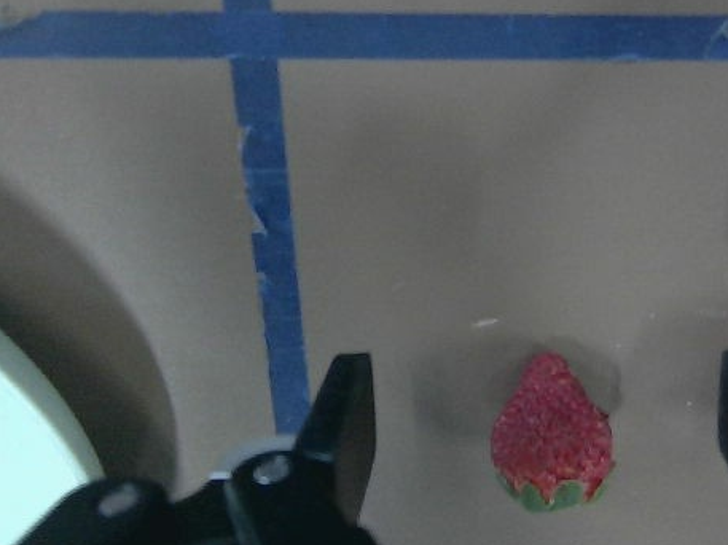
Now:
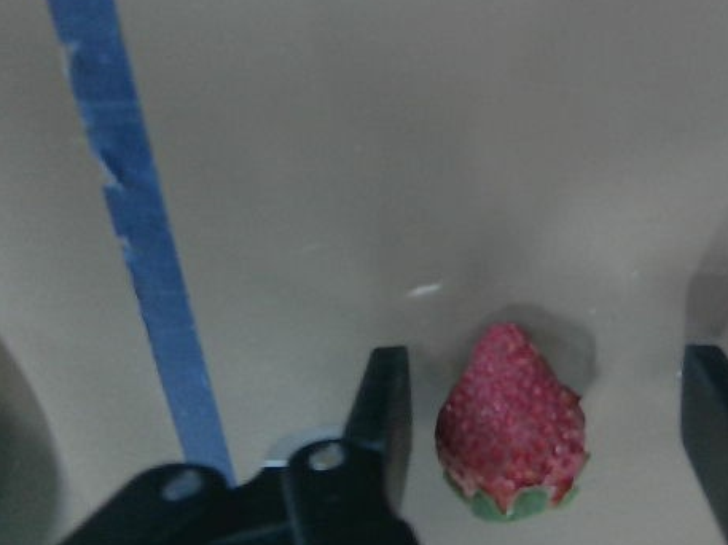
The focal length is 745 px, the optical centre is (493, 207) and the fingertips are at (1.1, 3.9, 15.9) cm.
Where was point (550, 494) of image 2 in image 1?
[584, 489]
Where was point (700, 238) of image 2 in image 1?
[704, 287]
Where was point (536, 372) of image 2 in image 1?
[573, 390]
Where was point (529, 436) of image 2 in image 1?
[568, 439]
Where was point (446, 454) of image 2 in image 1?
[500, 455]
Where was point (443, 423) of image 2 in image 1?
[499, 430]
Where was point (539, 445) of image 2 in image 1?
[576, 447]
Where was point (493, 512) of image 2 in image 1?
[538, 501]
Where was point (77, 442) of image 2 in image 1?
[196, 439]
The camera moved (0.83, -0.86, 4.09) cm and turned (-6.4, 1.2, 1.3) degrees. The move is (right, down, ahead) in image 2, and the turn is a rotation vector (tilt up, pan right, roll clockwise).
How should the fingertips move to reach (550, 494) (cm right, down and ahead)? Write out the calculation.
Same point in image 1: (584, 489)
Lens distortion: small
Without the rotation = (584, 489) rotated by (6.4, -1.2, -1.3) degrees = (571, 395)
Shift in y = 395 - 494 = -99 px
Pixels from centre = 395 - 207 = 188 px
Depth = (focal length * move down - pixels from centre * move ahead) / shift = (745 * (-0.86) - 188 * 4.09) / (-99) = (-640.7 - 768.92) / (-99) = -1409.62 / (-99) = 14.2 cm
Right of the camera = (x - centre x) * depth / focal length = (550 - 493) * 14.2 / 745 = 1.1 cm
Down from the camera = (y - centre y) * depth / focal length = (494 - 207) * 14.2 / 745 = 5.5 cm
From the fingertips = (right, down, depth) - fingertips = (1.1, 5.5, 14.2) - (1.1, 3.9, 15.9) = (0.0, 1.6, -1.7) cm
Is that point where the fingertips would close? maybe
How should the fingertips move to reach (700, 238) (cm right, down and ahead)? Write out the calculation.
Same point in image 1: (704, 287)
Lens distortion: small
Without the rotation = (704, 287) rotated by (6.4, -1.2, -1.3) degrees = (687, 199)
Shift in y = 199 - 238 = -39 px
Pixels from centre = 199 - 207 = -8 px
Depth = (focal length * move down - pixels from centre * move ahead) / shift = (745 * (-0.86) - (-8) * 4.09) / (-39) = (-640.7 - (-32.72)) / (-39) = -607.98 / (-39) = 15.6 cm
Right of the camera = (x - centre x) * depth / focal length = (700 - 493) * 15.6 / 745 = 4.3 cm
Down from the camera = (y - centre y) * depth / focal length = (238 - 207) * 15.6 / 745 = 0.6 cm
From the fingertips = (right, down, depth) - fingertips = (4.3, 0.6, 15.6) - (1.1, 3.9, 15.9) = (3.2, -3.3, -0.3) cm
Is that point where the fingertips would close? no
